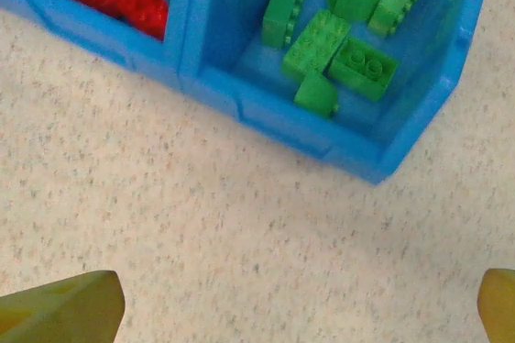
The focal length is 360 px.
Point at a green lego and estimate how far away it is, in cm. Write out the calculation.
Position in the image: (284, 9)
Endpoints: (269, 1), (300, 11)
Size in pixels = √((300 - 269)² + (11 - 1)²) = 33 px
Actual size ≈ 2.6 cm
Distance = focal length × actual size / size in pixels = 360 × 2.6 / 33 = 28.4 cm
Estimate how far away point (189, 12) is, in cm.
20.5
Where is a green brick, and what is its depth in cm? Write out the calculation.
Position in the image: (312, 51)
Endpoints: (299, 36), (331, 58)
Size in pixels = √((331 - 299)² + (58 - 36)²) = 39 px
Actual size ≈ 3.1 cm
Distance = focal length × actual size / size in pixels = 360 × 3.1 / 39 = 28.6 cm
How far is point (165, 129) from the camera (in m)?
0.273
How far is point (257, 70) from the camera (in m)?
0.296
